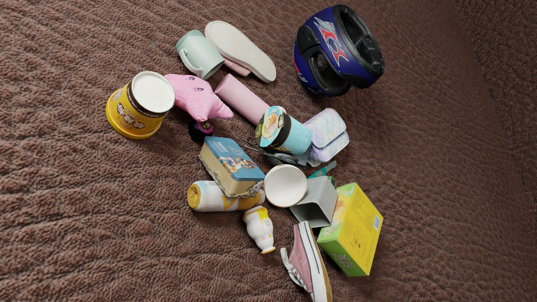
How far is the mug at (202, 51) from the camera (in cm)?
96.0
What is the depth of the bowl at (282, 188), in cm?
100.1
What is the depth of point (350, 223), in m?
1.030
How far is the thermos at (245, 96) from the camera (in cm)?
103.1
